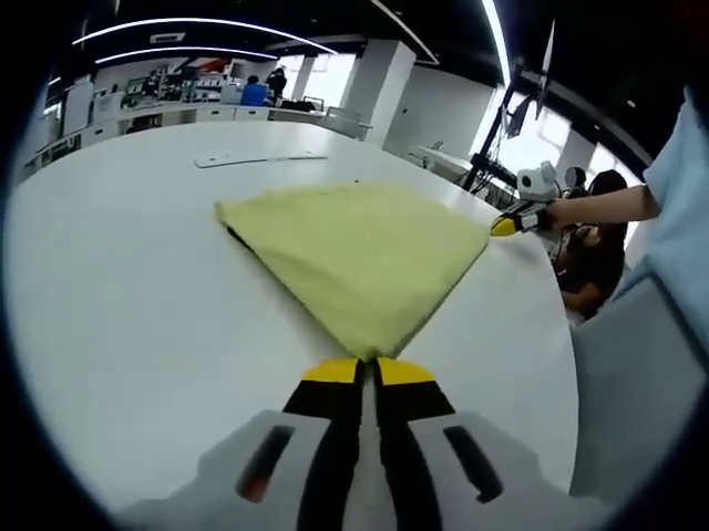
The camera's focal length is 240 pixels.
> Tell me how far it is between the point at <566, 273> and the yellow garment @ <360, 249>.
110.9 centimeters
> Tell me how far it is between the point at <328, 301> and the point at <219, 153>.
38.6 centimeters
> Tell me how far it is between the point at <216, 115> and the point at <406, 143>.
400.4 centimeters
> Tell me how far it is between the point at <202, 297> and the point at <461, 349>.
18.4 centimeters
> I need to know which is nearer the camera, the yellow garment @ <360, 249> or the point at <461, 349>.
the point at <461, 349>
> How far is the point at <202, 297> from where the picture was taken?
12.2 centimeters
